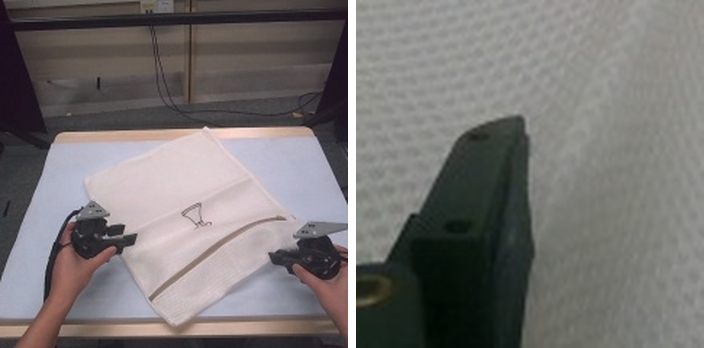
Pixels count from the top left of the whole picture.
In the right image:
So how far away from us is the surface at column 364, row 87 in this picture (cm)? About 16.0 centimeters.
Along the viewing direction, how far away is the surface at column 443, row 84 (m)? About 0.164 meters.
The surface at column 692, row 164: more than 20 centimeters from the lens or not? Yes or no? No.
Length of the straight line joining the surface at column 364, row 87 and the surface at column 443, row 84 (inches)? About 0.7 inches.
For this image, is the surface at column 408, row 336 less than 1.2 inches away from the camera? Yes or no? No.
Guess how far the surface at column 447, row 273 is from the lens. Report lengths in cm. About 7.7 centimeters.
